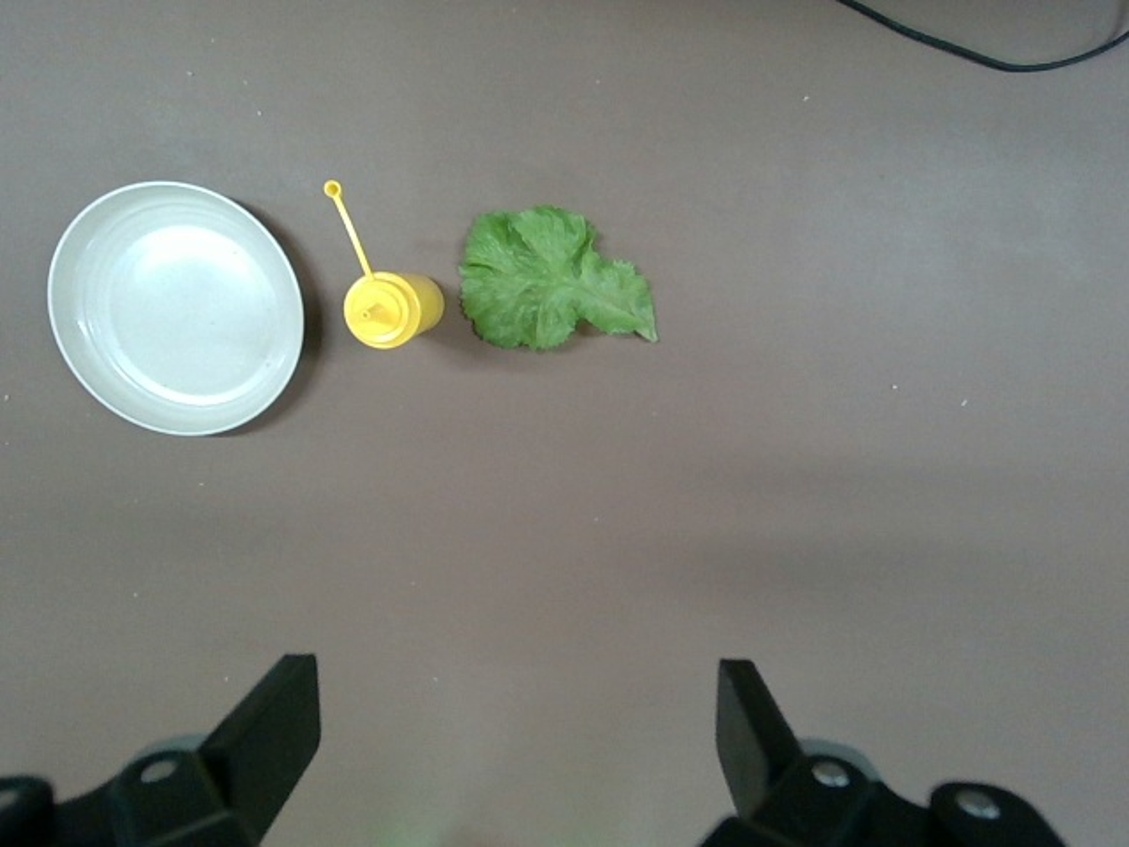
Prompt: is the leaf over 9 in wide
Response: no

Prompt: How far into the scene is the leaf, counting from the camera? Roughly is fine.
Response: 22 in

